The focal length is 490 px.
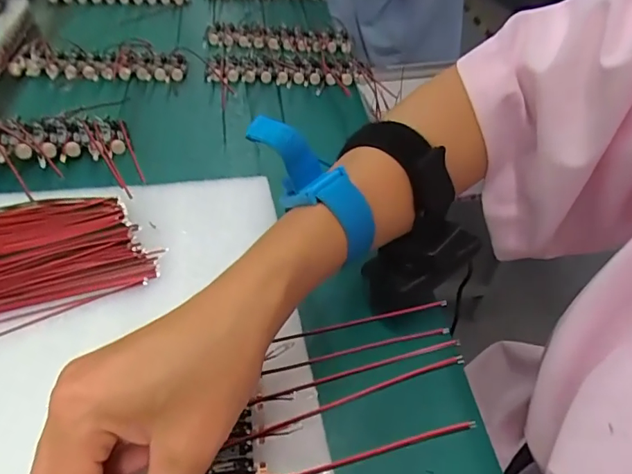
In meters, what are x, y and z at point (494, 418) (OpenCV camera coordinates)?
(0.141, 0.144, 0.387)

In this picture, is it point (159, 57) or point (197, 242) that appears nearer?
point (197, 242)

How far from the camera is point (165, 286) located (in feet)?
0.911

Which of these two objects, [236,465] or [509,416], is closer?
[236,465]

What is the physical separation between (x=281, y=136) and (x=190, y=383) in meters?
0.109

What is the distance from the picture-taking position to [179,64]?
0.478 meters

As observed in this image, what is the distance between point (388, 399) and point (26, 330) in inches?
7.38

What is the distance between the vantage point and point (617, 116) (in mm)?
213

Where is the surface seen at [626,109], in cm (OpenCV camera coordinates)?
(13.4, -5.5, 21.0)

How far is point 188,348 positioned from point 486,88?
0.632 ft

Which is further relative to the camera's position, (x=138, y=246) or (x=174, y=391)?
(x=138, y=246)

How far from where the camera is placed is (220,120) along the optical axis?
1.394ft

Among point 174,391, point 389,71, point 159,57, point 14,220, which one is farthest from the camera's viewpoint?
point 389,71

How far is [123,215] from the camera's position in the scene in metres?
0.294

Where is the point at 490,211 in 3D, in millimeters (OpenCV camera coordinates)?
(103, -15, 289)

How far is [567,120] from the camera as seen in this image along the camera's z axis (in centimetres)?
22.4

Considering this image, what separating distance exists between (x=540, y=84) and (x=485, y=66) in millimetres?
30

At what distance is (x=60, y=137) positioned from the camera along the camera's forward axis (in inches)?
14.70

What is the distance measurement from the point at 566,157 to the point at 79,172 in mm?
321

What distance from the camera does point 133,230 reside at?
0.951 ft

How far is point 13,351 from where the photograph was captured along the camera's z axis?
0.244 metres

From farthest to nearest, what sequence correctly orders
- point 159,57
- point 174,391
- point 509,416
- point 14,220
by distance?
1. point 159,57
2. point 509,416
3. point 14,220
4. point 174,391

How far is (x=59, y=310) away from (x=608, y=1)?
30.6 centimetres
